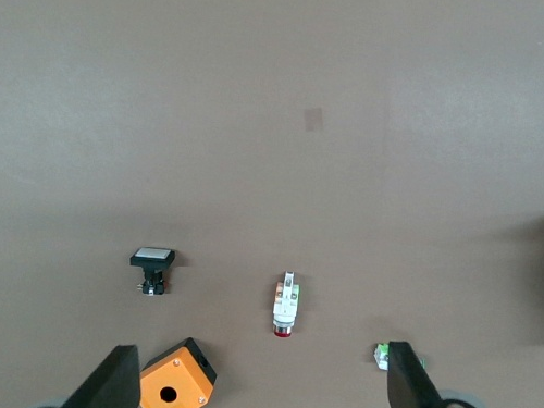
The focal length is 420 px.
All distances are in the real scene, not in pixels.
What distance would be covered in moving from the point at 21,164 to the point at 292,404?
1.644 feet

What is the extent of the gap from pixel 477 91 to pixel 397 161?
0.137 m

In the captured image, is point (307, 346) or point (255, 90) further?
point (307, 346)

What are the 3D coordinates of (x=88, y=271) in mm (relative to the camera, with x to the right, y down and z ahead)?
(-254, 93, 598)

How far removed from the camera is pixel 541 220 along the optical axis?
1.803ft

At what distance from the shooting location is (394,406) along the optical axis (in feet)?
0.466

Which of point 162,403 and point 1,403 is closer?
point 162,403

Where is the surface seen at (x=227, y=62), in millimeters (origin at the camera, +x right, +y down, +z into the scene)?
(-57, -185, 549)

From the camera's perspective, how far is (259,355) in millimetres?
599

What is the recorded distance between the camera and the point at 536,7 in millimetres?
516

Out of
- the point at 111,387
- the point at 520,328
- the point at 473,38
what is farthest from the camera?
the point at 520,328

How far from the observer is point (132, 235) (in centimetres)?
58.7

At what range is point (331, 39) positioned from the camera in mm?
537

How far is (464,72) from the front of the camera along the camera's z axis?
1.745 feet

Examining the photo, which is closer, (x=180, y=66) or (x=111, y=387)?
(x=111, y=387)

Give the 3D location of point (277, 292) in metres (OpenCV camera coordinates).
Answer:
(0.008, 0.118, 0.568)

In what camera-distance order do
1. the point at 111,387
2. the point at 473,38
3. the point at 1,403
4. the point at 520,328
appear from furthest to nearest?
the point at 1,403
the point at 520,328
the point at 473,38
the point at 111,387

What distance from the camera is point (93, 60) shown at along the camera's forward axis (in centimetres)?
56.0

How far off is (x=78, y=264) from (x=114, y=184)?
125 millimetres

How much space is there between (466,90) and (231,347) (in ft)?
1.550

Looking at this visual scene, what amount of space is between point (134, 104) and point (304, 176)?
0.244 meters

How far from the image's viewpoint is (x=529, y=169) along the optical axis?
0.542m

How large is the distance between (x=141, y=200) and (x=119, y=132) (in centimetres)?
9.6
